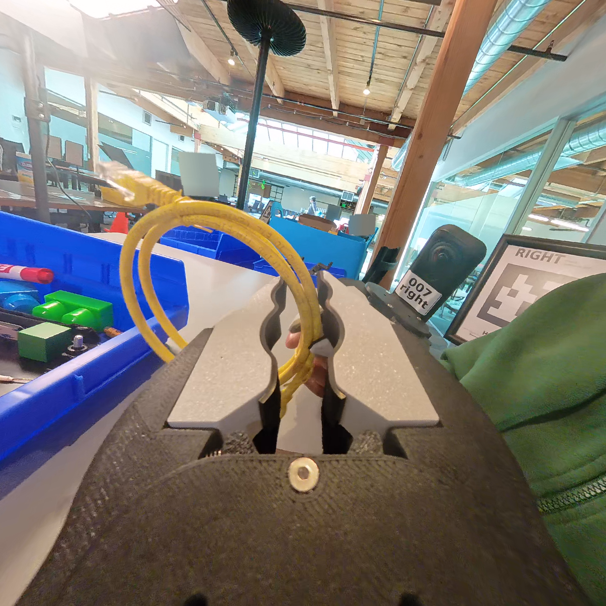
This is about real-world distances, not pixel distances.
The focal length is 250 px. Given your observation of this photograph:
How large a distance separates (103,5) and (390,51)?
4512 mm

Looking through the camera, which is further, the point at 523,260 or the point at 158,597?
the point at 523,260

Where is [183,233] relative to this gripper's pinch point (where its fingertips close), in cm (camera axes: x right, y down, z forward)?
(-40.7, -22.0, 71.0)

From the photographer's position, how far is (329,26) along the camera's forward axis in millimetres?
3041

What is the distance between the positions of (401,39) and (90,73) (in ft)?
18.537

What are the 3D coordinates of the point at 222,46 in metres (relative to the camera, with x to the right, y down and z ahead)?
(-1.408, -4.495, 4.456)

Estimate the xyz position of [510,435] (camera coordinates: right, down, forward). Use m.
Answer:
(0.191, 0.122, 0.233)

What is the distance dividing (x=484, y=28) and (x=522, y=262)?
158.0cm

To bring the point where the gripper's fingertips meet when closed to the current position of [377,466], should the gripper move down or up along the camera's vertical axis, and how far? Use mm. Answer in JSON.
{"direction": "down", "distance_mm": 50}

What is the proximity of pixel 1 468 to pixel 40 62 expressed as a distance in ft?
26.724

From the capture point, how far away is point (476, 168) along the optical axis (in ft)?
13.843

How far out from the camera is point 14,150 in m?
2.486

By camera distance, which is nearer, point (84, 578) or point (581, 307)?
point (84, 578)

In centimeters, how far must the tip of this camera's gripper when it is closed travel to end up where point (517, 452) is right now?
24.7

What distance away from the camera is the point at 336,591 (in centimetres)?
3.8

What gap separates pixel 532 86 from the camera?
2838mm

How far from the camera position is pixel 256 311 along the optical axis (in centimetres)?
10.2

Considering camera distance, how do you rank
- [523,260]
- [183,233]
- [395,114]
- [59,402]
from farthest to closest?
[395,114]
[183,233]
[523,260]
[59,402]

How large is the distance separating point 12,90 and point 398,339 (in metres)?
8.300

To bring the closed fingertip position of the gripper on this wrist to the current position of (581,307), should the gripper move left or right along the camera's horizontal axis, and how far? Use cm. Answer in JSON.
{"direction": "right", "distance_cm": 29.6}

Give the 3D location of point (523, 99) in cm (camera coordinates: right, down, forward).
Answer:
(254.8, -235.8, 294.3)

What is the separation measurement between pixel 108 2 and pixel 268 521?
845 millimetres

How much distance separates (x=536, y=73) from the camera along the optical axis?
2.832 metres

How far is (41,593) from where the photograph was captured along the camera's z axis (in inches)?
1.58

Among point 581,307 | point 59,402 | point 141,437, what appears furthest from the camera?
point 581,307

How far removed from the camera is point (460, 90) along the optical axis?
4.669ft

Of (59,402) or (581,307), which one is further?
(581,307)
